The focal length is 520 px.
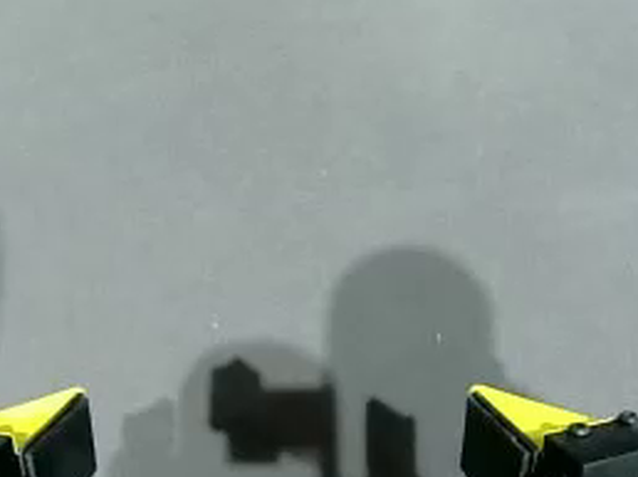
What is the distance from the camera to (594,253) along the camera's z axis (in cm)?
23.7

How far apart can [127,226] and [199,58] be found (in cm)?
9.7

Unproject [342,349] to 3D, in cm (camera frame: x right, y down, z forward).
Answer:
(1.1, 4.9, 22.7)

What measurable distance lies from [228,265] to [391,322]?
0.255 feet

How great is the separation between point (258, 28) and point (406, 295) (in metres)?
0.160

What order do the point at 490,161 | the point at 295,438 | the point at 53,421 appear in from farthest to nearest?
the point at 490,161 > the point at 295,438 > the point at 53,421

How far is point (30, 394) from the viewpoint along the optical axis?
22.0cm

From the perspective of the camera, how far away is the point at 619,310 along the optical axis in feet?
0.754

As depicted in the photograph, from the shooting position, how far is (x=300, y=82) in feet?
0.847

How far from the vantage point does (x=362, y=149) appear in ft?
0.818

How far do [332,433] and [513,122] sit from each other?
0.175m

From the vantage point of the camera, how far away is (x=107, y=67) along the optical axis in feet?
0.859

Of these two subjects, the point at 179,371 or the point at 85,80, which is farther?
the point at 85,80

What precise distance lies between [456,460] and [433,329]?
61 millimetres

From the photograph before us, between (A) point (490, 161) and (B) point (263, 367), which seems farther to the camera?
(A) point (490, 161)

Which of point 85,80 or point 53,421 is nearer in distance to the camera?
point 53,421

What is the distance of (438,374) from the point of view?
224 mm

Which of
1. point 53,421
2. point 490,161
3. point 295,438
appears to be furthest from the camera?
point 490,161

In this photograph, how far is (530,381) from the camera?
223mm

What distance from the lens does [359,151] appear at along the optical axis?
9.80 inches

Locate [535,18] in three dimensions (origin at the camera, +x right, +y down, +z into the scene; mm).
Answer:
(129, -126, 269)

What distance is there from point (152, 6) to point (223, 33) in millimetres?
50

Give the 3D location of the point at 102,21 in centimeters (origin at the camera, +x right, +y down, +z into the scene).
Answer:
(-12.5, -12.7, 26.9)
